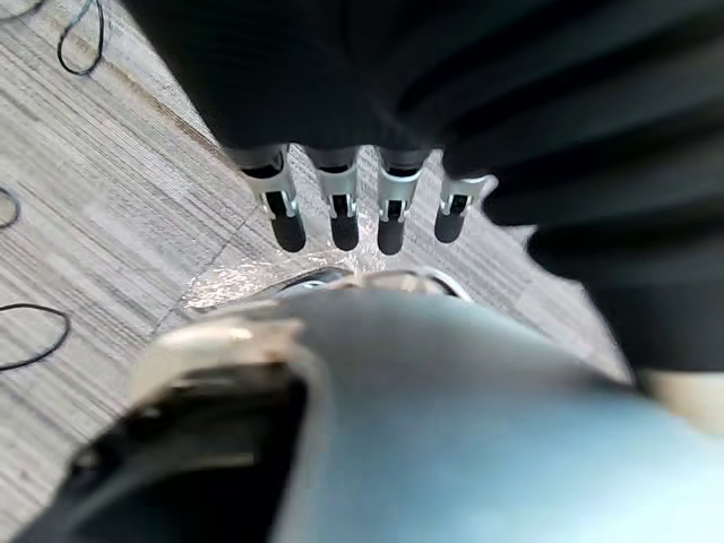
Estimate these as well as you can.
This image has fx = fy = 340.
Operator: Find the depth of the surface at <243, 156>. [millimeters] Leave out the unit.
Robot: 112
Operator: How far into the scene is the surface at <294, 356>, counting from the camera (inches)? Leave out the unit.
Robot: 5.1
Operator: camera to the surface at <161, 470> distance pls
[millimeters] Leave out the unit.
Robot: 99
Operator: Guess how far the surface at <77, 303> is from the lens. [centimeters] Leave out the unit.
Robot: 56.7
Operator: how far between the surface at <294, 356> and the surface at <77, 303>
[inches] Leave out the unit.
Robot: 24.9
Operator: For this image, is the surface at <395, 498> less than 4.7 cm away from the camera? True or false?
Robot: false
